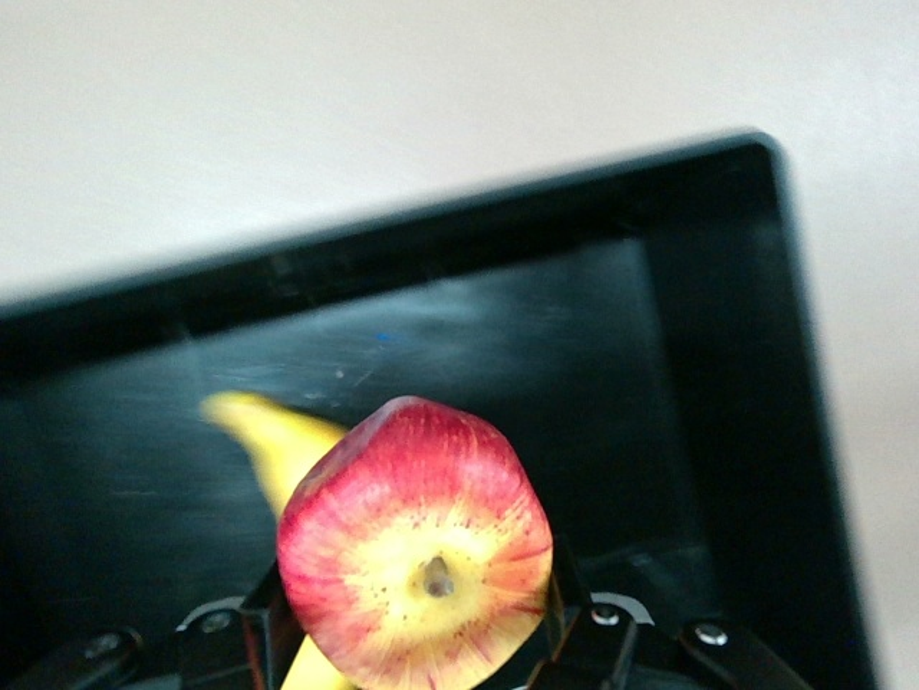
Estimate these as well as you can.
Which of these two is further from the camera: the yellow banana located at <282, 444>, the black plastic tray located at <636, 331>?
the black plastic tray

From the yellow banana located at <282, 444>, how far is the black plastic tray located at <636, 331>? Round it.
18 centimetres

